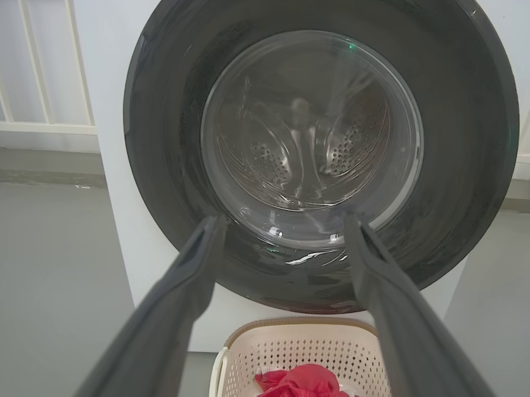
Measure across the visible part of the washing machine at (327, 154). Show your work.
True span ≈ 56.6 cm
Endpoints: (101, 154), (515, 154)
Span in pixels = 515 - 101 = 414 px
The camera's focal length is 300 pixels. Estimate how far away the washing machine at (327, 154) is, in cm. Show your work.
Depth = focal length * true span / span in pixels = 300 * 56.6 / 414 = 41.0 cm
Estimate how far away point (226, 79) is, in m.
0.405
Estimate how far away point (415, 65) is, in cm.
36.0
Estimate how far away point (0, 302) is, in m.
0.733
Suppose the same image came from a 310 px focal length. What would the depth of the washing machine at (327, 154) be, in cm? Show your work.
Depth = focal length * true span / span in pixels = 310 * 56.6 / 414 = 42.4 cm
